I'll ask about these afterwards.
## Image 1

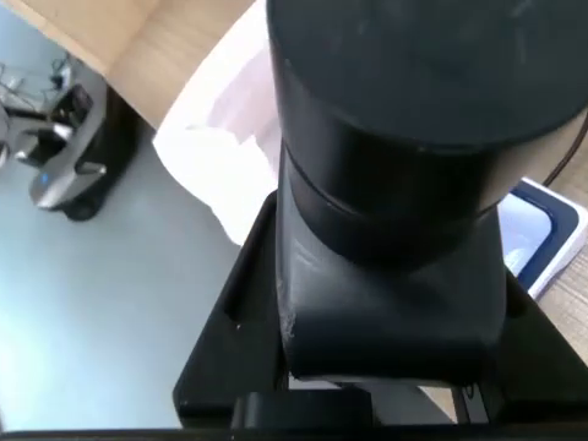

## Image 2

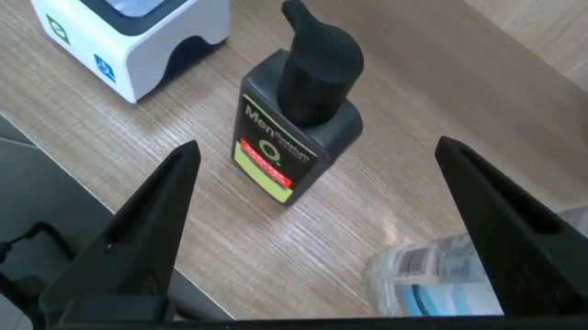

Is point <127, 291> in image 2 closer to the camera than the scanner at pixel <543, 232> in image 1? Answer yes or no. yes
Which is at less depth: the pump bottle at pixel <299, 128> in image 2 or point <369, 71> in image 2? pump bottle at pixel <299, 128> in image 2
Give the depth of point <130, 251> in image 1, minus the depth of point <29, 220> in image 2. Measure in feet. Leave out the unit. 2.4
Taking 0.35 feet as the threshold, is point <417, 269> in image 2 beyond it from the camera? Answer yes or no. yes
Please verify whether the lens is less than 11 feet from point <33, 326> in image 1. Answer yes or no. yes
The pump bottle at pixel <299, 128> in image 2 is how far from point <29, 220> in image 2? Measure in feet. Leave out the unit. 3.2
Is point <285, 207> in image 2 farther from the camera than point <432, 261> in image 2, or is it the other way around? point <285, 207> in image 2
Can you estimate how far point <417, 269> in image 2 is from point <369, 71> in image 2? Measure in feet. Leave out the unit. 0.7
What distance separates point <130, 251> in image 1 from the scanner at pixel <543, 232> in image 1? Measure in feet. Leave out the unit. 4.9
